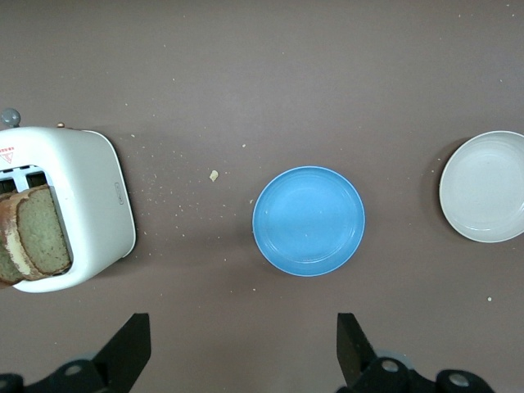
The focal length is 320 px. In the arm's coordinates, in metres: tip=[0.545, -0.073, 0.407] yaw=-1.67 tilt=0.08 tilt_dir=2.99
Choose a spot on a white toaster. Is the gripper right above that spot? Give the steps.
White toaster: at (75, 160)
Going straight down, the gripper lands at: (259, 198)
Offset right in the image ≈ -0.247 m
Offset up in the image ≈ 0.075 m
Image right, in the arm's axes = (cos(yaw), sin(yaw)) = (cos(-1.67), sin(-1.67)) = (-0.099, -0.995)
Image up, in the arm's axes = (-sin(yaw), cos(yaw)) = (0.995, -0.099)
Move = offset right × image right + offset up × image up = -0.247 × (-0.099, -0.995) + 0.075 × (0.995, -0.099) = (0.099, 0.238) m
Goal = tip + move = (0.545, -0.073) + (0.099, 0.238) = (0.644, 0.165) m
Length of the move = √(0.099² + 0.238²) = 0.258 m
Lined up (within 0.02 m)? 0.258 ≥ 0.02, so no
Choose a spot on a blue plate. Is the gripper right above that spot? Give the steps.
Blue plate: at (308, 214)
Going straight down, the gripper lands at: (259, 198)
Offset right in the image ≈ 0.086 m
Offset up in the image ≈ -0.034 m
Image right, in the arm's axes = (cos(yaw), sin(yaw)) = (cos(-1.67), sin(-1.67)) = (-0.099, -0.995)
Image up, in the arm's axes = (-sin(yaw), cos(yaw)) = (0.995, -0.099)
Move = offset right × image right + offset up × image up = 0.086 × (-0.099, -0.995) + (-0.034) × (0.995, -0.099) = (-0.042, -0.082) m
Goal = tip + move = (0.545, -0.073) + (-0.042, -0.082) = (0.503, -0.155) m
Length of the move = √((-0.042)² + (-0.082)²) = 0.092 m
Lined up (within 0.02 m)? 0.092 ≥ 0.02, so no
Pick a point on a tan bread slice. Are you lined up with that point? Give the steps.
Tan bread slice: at (29, 225)
Going straight down, the gripper lands at: (259, 198)
Offset right in the image ≈ -0.267 m
Offset up in the image ≈ 0.002 m
Image right, in the arm's axes = (cos(yaw), sin(yaw)) = (cos(-1.67), sin(-1.67)) = (-0.099, -0.995)
Image up, in the arm's axes = (-sin(yaw), cos(yaw)) = (0.995, -0.099)
Move = offset right × image right + offset up × image up = -0.267 × (-0.099, -0.995) + 0.002 × (0.995, -0.099) = (0.028, 0.265) m
Goal = tip + move = (0.545, -0.073) + (0.028, 0.265) = (0.573, 0.192) m
Length of the move = √(0.028² + 0.265²) = 0.266 m
Lined up (within 0.02 m)? 0.266 ≥ 0.02, so no
